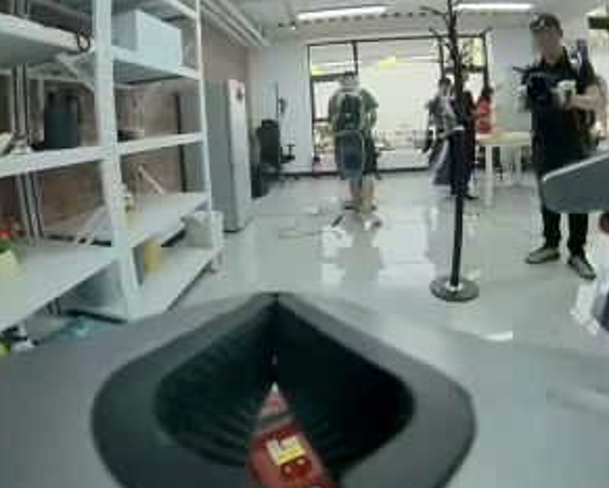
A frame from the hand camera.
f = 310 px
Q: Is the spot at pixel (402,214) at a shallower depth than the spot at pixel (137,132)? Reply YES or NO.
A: NO
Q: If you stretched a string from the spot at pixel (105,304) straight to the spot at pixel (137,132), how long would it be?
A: 2.8 ft
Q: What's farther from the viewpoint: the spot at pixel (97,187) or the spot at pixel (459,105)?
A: The spot at pixel (97,187) is further away.
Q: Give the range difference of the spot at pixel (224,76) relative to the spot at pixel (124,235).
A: Roughly 8.5 ft farther from the camera.
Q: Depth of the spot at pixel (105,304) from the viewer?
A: Looks like 4.6 ft.
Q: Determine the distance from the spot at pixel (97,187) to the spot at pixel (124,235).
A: The distance is about 2.8 ft.
